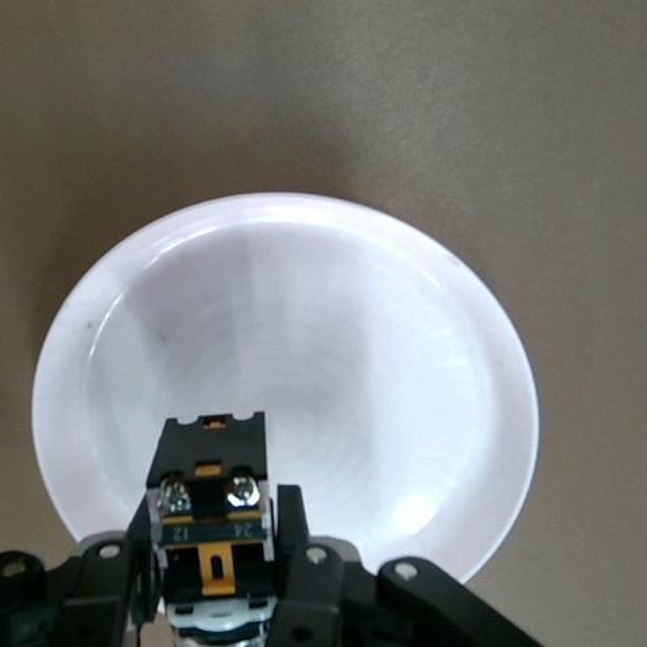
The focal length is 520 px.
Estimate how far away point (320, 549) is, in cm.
11.8
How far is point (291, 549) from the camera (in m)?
0.121
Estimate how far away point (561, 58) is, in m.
0.166
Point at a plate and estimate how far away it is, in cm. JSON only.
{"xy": [312, 310], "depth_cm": 18.9}
